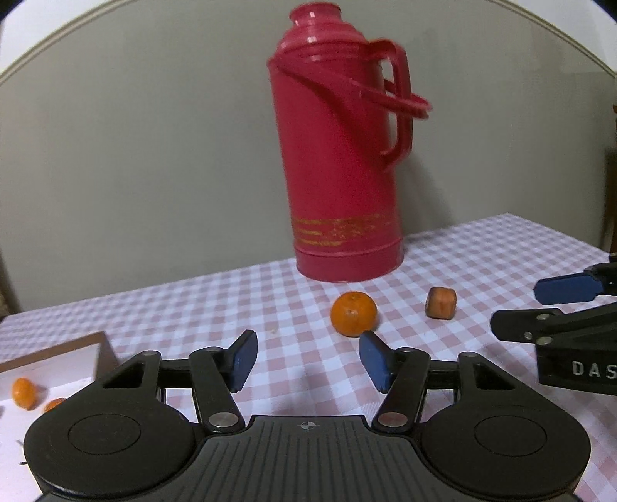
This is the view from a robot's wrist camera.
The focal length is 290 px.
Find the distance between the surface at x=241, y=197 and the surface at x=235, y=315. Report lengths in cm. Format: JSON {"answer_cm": 21.3}
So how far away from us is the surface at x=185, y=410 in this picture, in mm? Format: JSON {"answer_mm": 186}
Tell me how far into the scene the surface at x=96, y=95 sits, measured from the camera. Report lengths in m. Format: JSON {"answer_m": 0.334}
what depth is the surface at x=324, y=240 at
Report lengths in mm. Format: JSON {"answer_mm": 347}
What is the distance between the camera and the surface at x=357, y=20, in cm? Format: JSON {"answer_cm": 36.2}
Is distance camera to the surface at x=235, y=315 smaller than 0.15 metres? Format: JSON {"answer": false}
